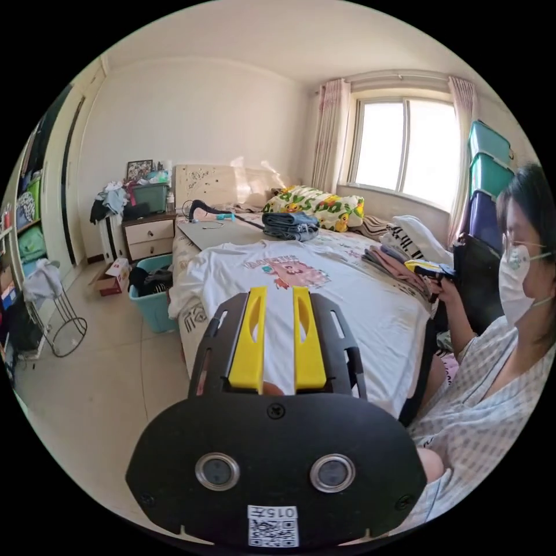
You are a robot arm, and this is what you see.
| pixel of the yellow-green pillow | x=315, y=205 |
| range point x=162, y=260 to point x=342, y=179 (centimetres) | 283 |
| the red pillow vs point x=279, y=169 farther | no red pillow visible |
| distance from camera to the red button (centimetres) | no red button in view |
